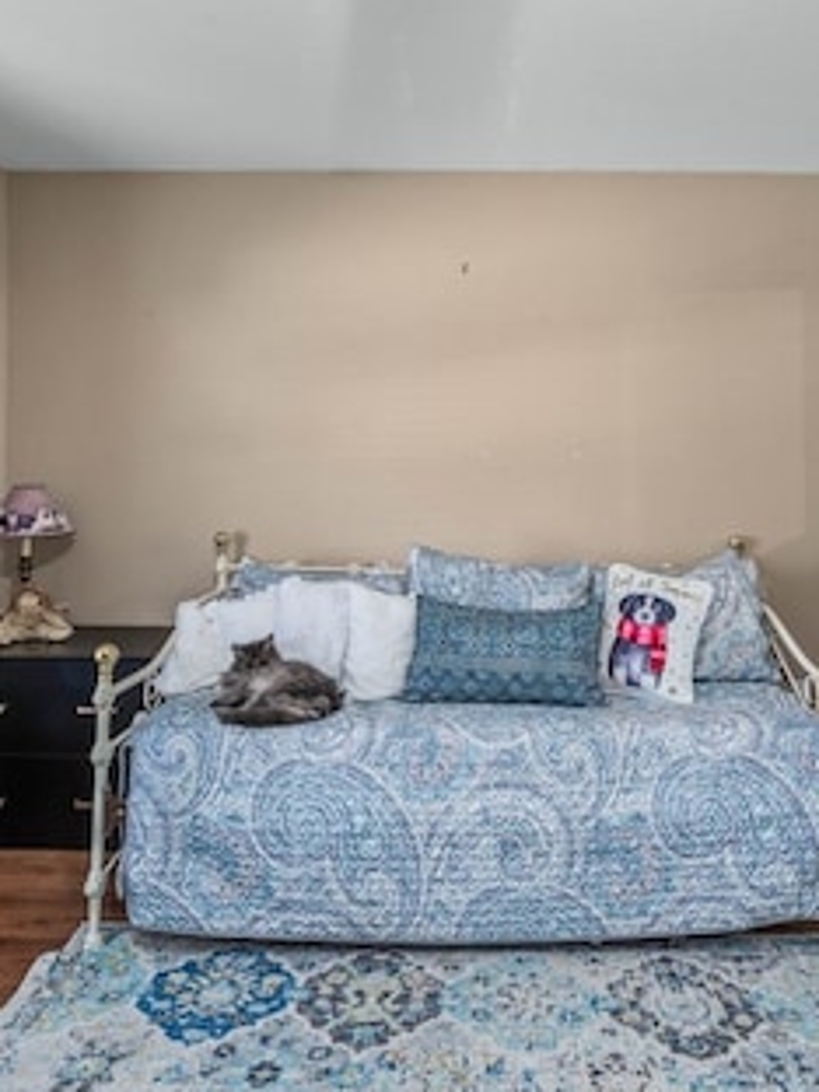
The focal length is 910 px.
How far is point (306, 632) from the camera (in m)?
3.082
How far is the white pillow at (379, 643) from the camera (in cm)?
299.4
